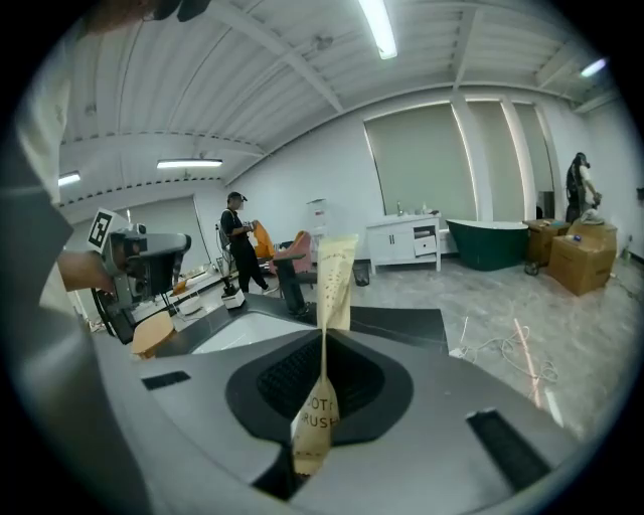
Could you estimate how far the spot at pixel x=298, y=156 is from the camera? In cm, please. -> About 292 cm.
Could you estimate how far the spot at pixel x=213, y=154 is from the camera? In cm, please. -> About 255 cm.
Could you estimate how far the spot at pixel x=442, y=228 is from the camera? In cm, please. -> About 220 cm.
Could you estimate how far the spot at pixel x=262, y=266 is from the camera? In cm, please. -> About 330 cm.
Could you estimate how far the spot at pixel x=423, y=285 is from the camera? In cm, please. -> About 169 cm.
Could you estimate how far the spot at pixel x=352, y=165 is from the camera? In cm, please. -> About 254 cm.
